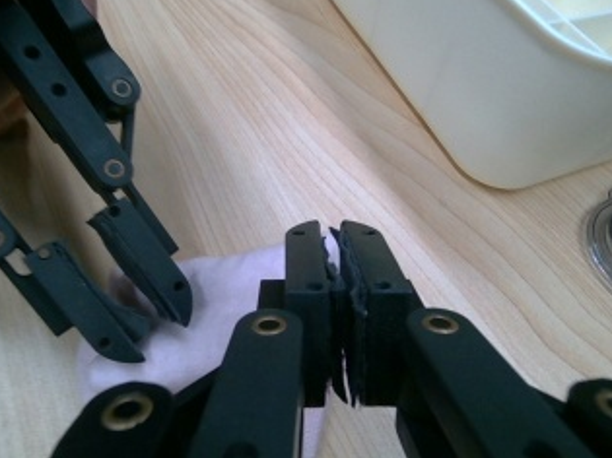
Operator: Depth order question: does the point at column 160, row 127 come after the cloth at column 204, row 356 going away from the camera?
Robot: yes
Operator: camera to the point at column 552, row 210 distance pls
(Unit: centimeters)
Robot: Estimated at 20.1 centimeters.
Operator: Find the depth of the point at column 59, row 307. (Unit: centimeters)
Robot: I'd estimate 10.7 centimeters.
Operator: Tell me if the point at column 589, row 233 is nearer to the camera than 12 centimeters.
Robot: no
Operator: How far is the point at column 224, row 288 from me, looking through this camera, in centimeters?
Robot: 13.1 centimeters.
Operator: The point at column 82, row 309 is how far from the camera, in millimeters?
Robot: Roughly 106 millimeters from the viewpoint.
